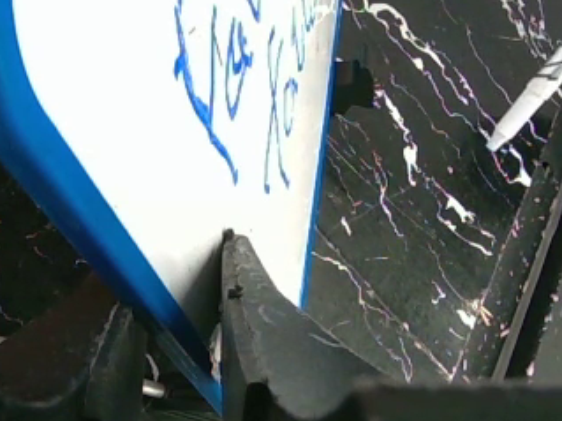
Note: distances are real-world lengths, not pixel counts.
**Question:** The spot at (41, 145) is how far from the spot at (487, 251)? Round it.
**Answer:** 34 cm.

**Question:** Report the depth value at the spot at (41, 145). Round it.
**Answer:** 7 cm.

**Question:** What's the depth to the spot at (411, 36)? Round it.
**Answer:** 38 cm.

